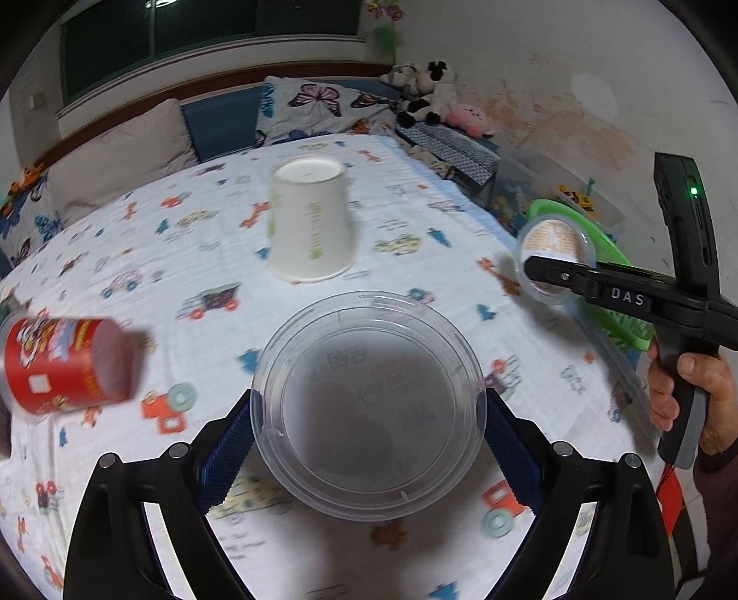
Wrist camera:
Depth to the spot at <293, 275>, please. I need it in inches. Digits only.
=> 8.7
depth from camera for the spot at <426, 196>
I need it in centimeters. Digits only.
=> 32.8
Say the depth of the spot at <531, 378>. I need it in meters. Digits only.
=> 0.186
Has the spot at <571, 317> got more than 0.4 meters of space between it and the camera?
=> Nope.
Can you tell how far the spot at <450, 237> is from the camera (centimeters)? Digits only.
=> 28.0
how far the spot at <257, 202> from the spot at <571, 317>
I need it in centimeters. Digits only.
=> 35.7
